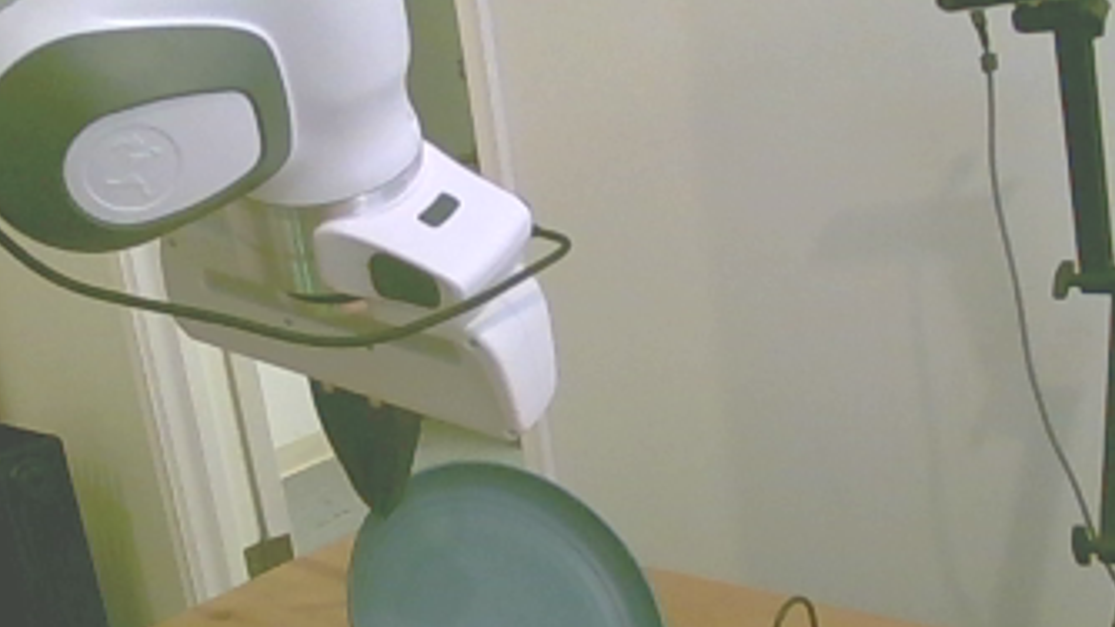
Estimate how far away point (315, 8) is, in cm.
47.6
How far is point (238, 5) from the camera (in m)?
0.463
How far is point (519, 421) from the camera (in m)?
0.583
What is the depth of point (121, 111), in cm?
44.1
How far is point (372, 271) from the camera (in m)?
0.540
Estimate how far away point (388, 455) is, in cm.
65.5
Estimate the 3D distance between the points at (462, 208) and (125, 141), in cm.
15.0
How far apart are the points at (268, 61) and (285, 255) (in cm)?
9.9
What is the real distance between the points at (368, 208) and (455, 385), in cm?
9.4
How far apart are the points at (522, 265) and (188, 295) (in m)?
0.174
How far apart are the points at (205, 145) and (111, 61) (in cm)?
4.2
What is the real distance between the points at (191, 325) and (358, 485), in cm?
11.7
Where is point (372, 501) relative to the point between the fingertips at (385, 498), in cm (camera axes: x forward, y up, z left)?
-0.9, -0.1, 0.6
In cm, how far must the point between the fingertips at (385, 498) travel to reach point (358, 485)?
2.2
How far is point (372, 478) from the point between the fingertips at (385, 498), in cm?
2.9
